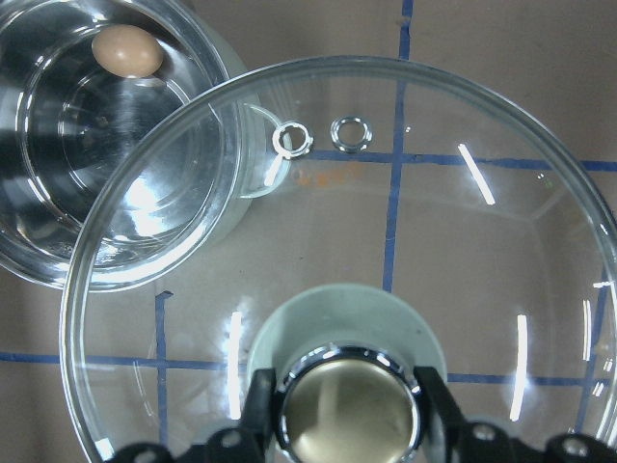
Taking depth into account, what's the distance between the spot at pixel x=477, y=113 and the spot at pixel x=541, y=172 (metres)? 0.287
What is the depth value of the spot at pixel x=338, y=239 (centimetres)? 46.5
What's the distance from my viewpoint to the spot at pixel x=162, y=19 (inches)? 12.6
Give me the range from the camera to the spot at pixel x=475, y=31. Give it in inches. 16.9
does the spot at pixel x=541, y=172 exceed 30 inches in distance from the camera Nope
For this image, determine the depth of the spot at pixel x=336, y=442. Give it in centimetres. 13.0
